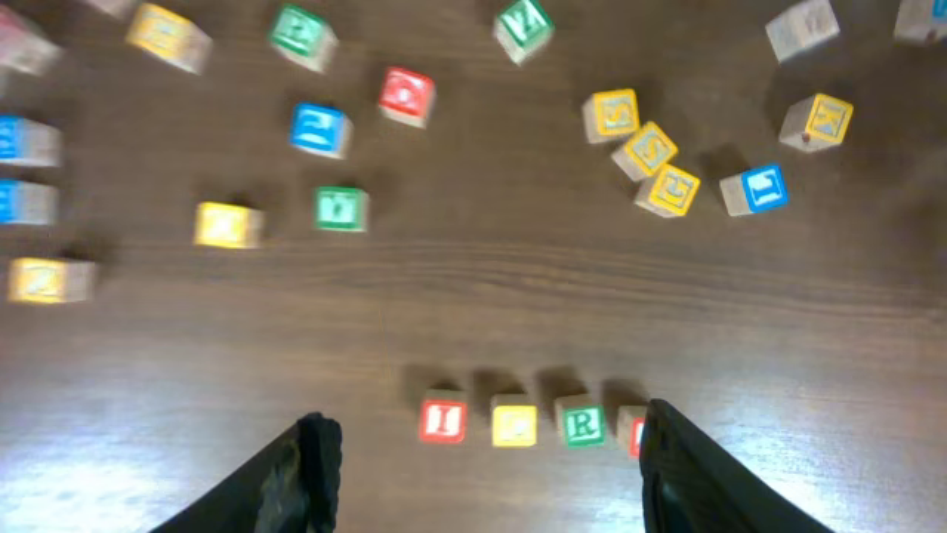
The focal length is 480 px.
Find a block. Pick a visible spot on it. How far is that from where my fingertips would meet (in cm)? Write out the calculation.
Where the fingertips would meet: at (468, 438), depth ≈ 9.5 cm
Block: at (817, 120), depth ≈ 35.8 cm
Forward = object depth - fingertip depth = 35.8 - 9.5 = 26.3 cm
Right of the fingertips ≈ 26.0 cm
Down from the fingertips ≈ -14.5 cm
Total distance = √(forward² + right² + down²) = √(26.3² + 26.0² + (-14.5)²) = 39.7 cm
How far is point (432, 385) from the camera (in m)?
0.387
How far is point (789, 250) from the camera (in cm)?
39.2
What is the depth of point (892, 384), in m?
0.398
